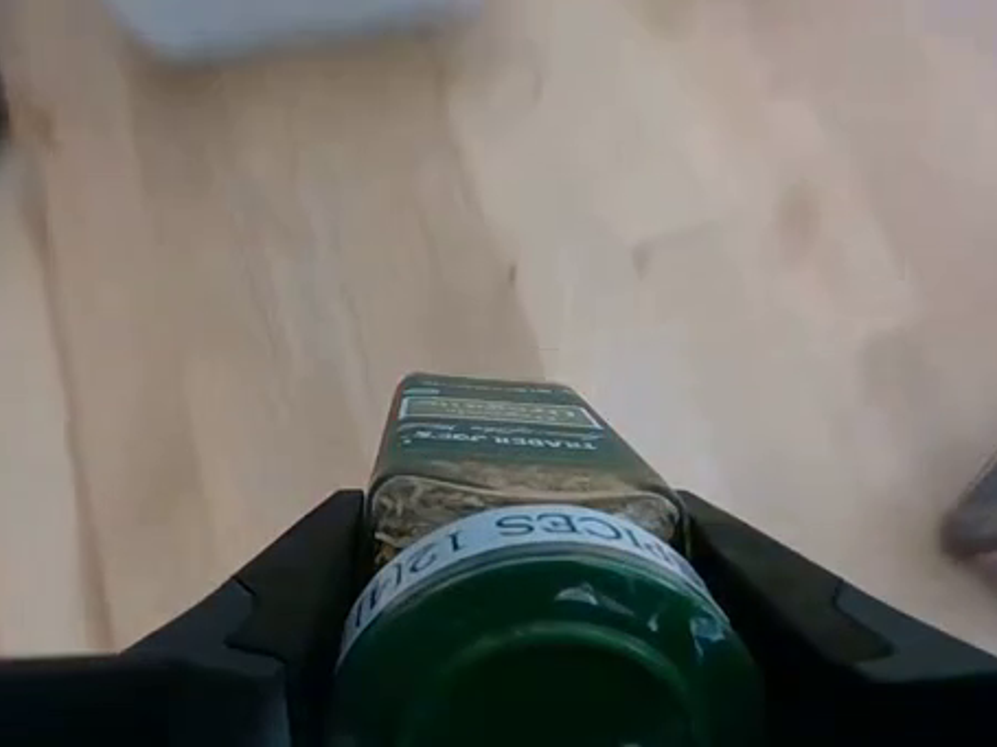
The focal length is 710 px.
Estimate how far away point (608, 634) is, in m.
0.063
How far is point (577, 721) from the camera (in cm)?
6.4
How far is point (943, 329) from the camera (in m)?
0.256
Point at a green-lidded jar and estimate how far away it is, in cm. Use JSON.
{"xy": [544, 667], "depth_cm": 6.3}
